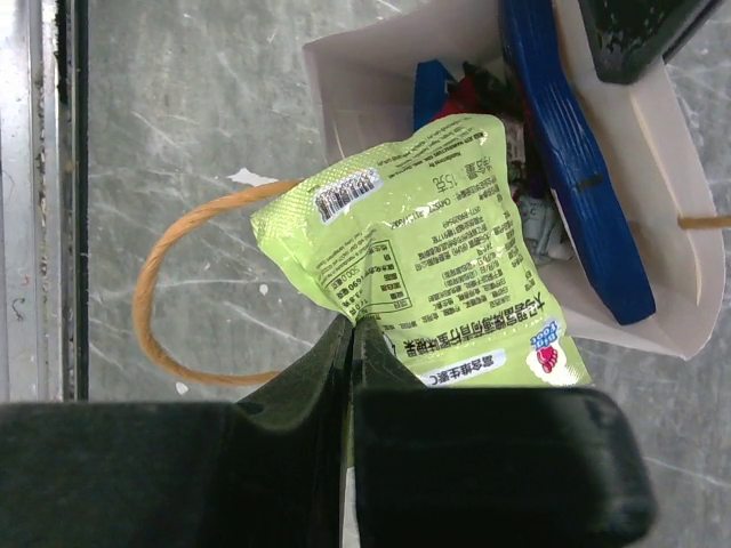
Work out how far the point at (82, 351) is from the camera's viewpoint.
Roughly 35.3 cm.
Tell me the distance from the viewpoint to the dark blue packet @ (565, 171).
17.0 cm from the camera.
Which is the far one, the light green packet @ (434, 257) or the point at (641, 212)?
It would be the point at (641, 212).
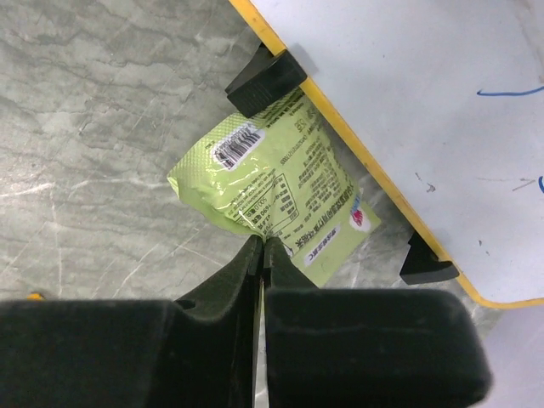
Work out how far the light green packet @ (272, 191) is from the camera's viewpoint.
Roughly 13.8 cm.
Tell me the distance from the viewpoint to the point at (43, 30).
12.9 cm from the camera.
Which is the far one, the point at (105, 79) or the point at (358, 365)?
It would be the point at (105, 79).
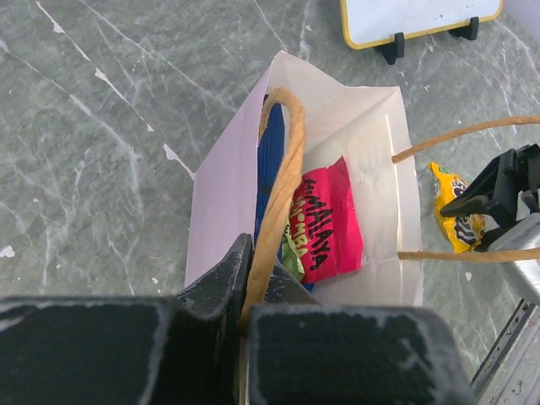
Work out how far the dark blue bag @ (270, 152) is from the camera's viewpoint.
Roughly 18.0 cm.
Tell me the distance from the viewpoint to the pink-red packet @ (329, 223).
22.1 cm from the camera.
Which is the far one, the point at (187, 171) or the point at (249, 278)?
It would be the point at (187, 171).
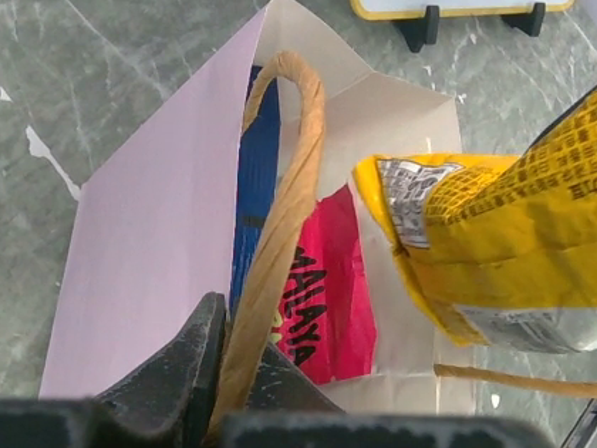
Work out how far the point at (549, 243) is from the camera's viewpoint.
Roughly 9.7 cm.
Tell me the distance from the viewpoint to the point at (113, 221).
26.2 cm from the camera.
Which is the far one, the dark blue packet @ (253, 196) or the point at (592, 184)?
It would be the dark blue packet @ (253, 196).
